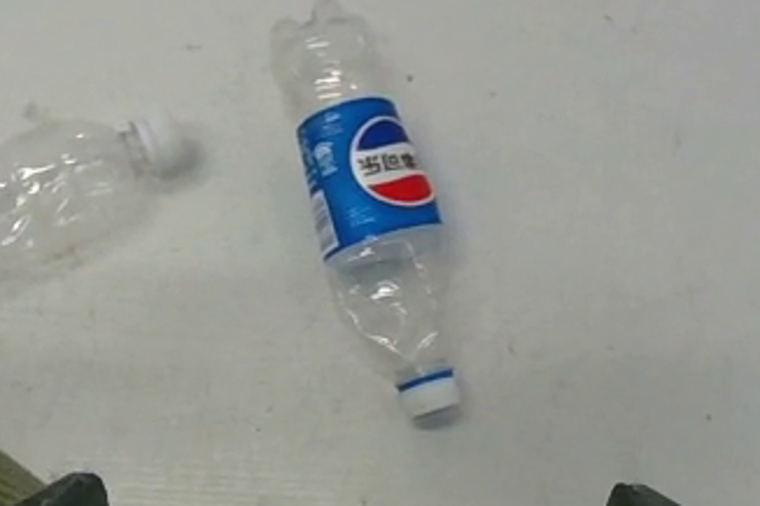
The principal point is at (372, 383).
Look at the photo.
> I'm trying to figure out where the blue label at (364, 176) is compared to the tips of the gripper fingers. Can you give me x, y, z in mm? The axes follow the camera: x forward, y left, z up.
(325, 1, 126)
